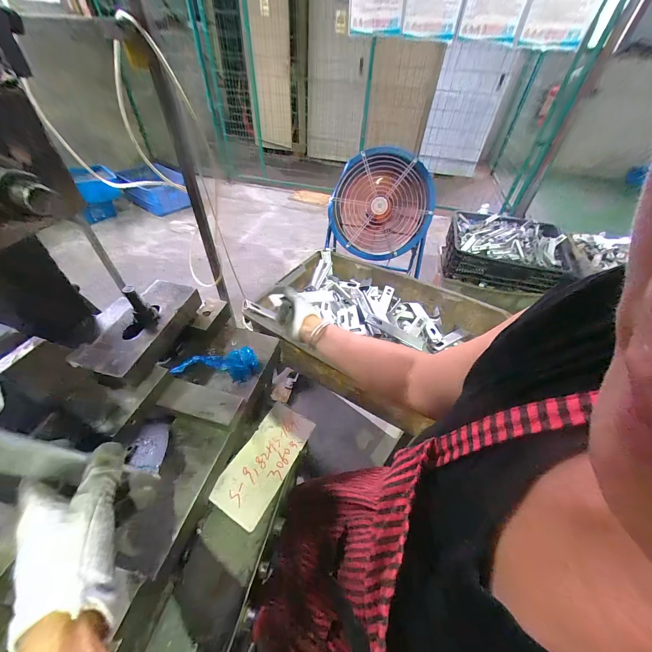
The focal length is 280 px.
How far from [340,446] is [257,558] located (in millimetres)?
849

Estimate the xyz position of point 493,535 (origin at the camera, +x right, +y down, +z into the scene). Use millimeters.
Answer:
(92, 116, 156)

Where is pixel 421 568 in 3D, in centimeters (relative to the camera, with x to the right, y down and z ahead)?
(6.5, 16.6, 19.3)

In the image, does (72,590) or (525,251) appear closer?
(72,590)

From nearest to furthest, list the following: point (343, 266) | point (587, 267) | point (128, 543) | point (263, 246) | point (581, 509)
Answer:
point (581, 509), point (128, 543), point (343, 266), point (587, 267), point (263, 246)

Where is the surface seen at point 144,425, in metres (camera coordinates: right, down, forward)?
(-0.272, 0.149, 0.424)

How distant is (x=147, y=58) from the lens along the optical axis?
29.76 inches

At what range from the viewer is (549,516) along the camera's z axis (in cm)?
13.7

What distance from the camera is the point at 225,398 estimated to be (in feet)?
1.52

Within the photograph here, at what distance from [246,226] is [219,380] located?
2.11m

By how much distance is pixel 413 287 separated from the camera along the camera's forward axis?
0.85 meters

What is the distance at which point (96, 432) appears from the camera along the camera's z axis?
0.38 m

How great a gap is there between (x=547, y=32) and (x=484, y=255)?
159.9cm

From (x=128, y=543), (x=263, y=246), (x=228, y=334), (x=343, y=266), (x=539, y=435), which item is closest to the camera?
(x=539, y=435)

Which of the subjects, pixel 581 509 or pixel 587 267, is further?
pixel 587 267

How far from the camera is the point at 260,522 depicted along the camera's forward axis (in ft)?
1.50

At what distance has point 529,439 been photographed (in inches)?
6.36

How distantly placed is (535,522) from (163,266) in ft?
7.71

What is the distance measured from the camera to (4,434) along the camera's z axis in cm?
20.4

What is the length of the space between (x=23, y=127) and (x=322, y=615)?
22.90 inches

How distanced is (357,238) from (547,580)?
1280mm

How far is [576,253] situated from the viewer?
1.49 meters
